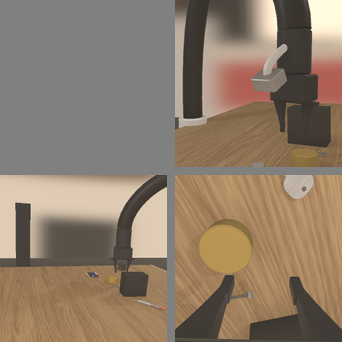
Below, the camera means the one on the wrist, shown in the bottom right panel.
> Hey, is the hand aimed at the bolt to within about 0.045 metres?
No.
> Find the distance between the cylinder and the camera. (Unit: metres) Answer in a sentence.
I'd estimate 0.126 metres.
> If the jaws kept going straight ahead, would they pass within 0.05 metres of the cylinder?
Yes.
